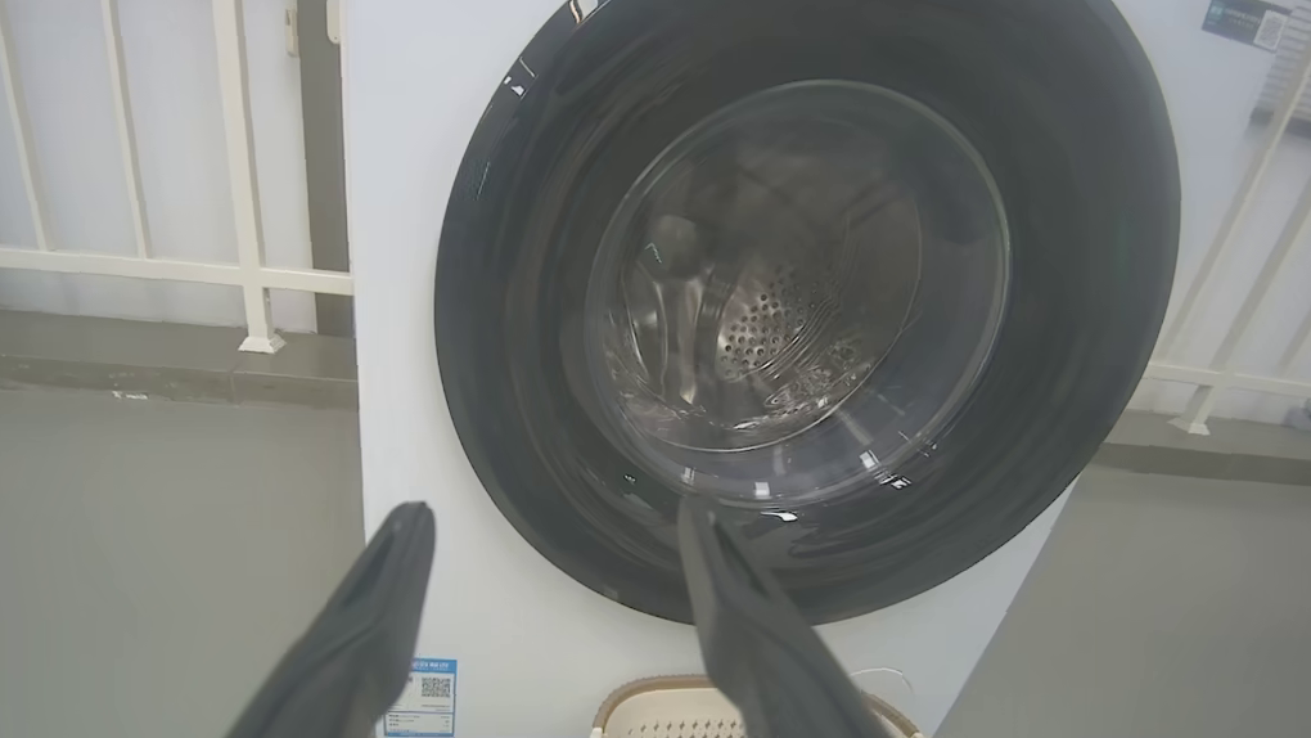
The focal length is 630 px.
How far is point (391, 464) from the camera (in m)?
0.442
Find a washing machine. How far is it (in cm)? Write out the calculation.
Position in the image: (787, 199)
Edges: (359, 347), (1150, 347)
Size in the image = 1150 - 359 = 791 px
Actual size: about 51.5 cm
Depth = focal length * actual size / size in the image = 630 * 51.5 / 791 = 41.0 cm
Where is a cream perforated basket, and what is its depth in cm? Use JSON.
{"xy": [667, 727], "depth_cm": 54.9}
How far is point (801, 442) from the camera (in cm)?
50.9
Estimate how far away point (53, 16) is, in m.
0.883
